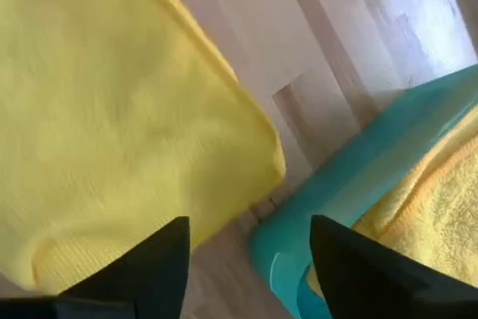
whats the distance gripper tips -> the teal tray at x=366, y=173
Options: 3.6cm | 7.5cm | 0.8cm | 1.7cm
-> 7.5cm
